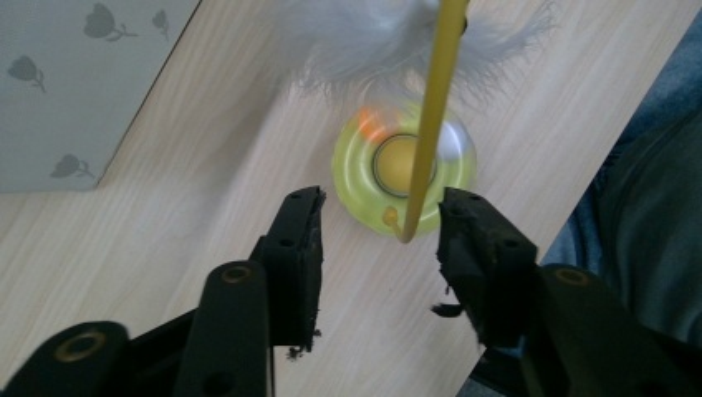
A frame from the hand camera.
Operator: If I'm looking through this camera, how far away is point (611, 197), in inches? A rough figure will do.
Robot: 11 in
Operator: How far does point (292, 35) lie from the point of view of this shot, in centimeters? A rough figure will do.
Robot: 26 cm
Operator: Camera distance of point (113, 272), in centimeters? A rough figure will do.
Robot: 28 cm
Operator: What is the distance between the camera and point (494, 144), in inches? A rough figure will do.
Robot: 10 in
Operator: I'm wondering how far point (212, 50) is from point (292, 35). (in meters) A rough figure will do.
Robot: 0.06 m
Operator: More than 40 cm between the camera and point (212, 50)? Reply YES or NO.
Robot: NO
